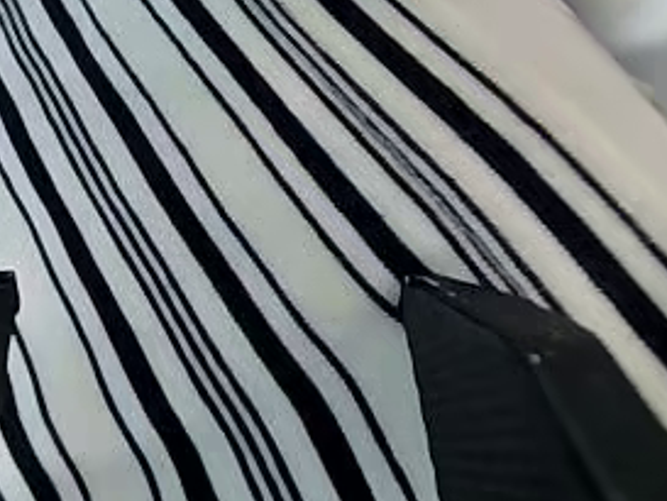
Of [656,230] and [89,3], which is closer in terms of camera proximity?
[656,230]

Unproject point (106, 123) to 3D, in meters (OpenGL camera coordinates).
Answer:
(-0.043, 0.024, -0.134)

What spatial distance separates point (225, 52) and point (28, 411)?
0.238 ft

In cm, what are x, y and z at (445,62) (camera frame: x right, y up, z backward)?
(1.8, 3.0, -12.2)

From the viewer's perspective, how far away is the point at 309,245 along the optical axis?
11.8 cm

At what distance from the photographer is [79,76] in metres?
0.139

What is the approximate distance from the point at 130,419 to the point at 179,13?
75mm

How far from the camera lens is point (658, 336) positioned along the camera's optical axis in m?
0.099

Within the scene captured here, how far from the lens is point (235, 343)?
118 mm

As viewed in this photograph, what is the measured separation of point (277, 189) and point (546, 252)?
42 mm

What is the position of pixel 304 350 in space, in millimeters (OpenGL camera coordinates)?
(-5, -16, -115)

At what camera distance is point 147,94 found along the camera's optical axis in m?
0.134

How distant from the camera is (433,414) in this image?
88 mm

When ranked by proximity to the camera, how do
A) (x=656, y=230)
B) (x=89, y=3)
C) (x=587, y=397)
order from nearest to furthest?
(x=587, y=397), (x=656, y=230), (x=89, y=3)

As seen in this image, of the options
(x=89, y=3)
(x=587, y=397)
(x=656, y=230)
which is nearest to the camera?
(x=587, y=397)

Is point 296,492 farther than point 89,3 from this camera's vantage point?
No

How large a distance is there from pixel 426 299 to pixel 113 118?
76 millimetres

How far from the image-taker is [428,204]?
11.6 cm

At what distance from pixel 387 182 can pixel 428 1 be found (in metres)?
0.033

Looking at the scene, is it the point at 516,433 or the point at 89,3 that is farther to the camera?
the point at 89,3

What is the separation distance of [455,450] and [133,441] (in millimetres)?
57

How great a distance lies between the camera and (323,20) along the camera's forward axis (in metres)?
0.130

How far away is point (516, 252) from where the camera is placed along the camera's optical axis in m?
0.111
